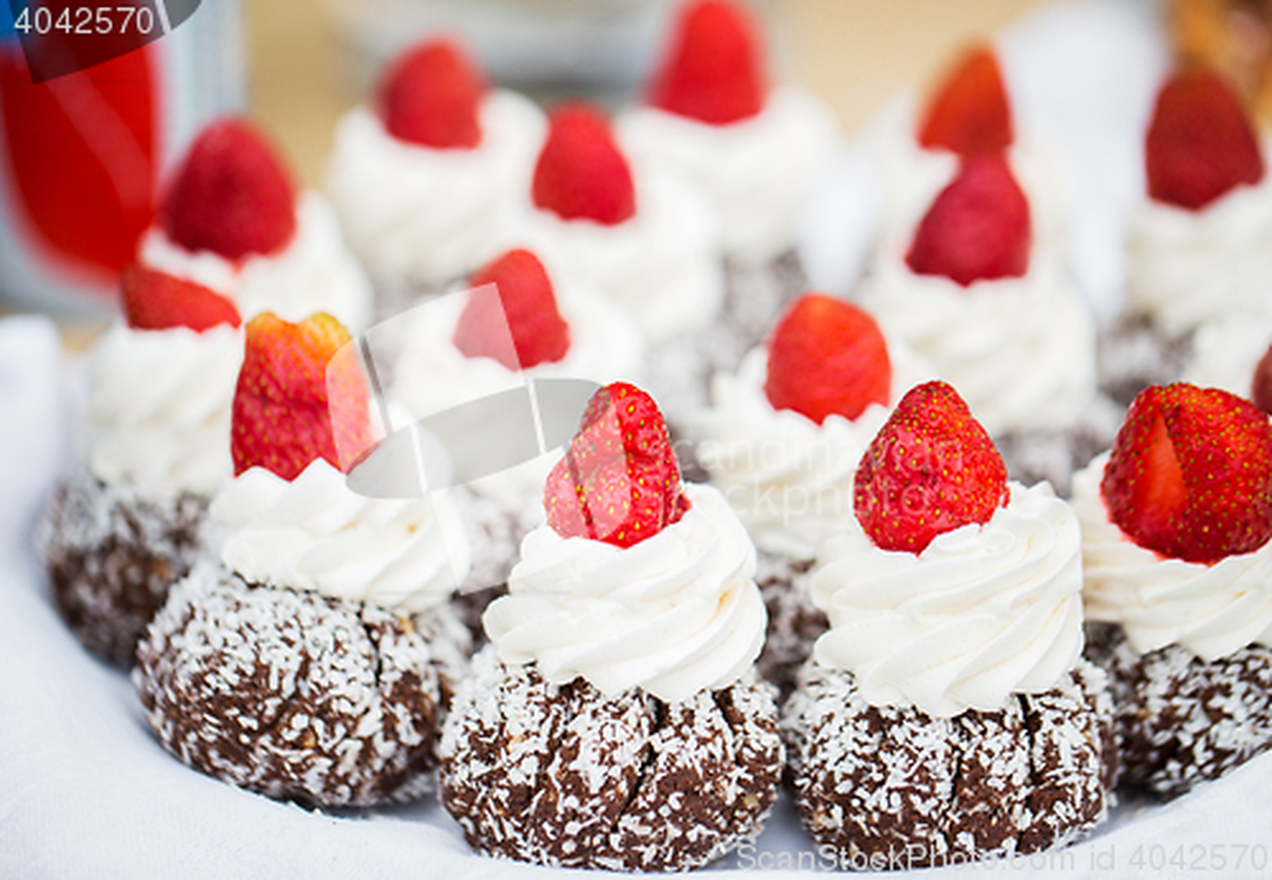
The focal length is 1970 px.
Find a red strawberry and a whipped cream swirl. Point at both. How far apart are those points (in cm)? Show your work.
Red strawberry: pixel (927, 471), depth ≈ 30.4 cm
Whipped cream swirl: pixel (637, 606), depth ≈ 30.8 cm
Gap in the image plane ≈ 4.9 cm
Depth gap = 30.8 − 30.4 = 0.4 cm
Total distance = √(gap in the image plane² + depth gap²) = √(4.9² + 0.4²) = 4.9 cm
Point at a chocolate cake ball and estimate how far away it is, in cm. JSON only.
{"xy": [947, 771], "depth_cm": 30.7}
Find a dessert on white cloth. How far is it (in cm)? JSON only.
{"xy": [947, 657], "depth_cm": 30.8}
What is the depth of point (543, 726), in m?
0.309
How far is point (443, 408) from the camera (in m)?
0.373
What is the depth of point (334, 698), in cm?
32.1
